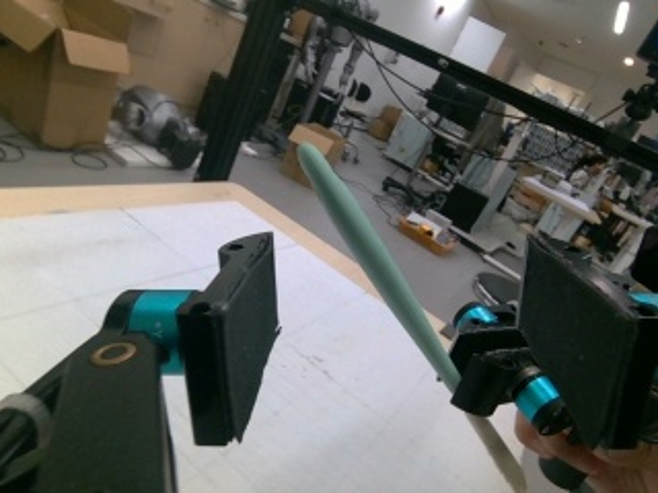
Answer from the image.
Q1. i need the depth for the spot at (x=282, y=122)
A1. The spot at (x=282, y=122) sits about 3.65 meters away.

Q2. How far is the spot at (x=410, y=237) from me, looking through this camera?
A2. Close to 2.95 meters.

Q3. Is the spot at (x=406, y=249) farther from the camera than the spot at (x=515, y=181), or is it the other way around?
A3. The spot at (x=515, y=181) lies farther out.

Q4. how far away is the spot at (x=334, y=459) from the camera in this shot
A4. 0.34 meters.

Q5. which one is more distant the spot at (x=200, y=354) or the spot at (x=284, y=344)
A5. Farther: the spot at (x=284, y=344)

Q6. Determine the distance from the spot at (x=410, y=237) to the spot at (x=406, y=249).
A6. ~0.25 meters

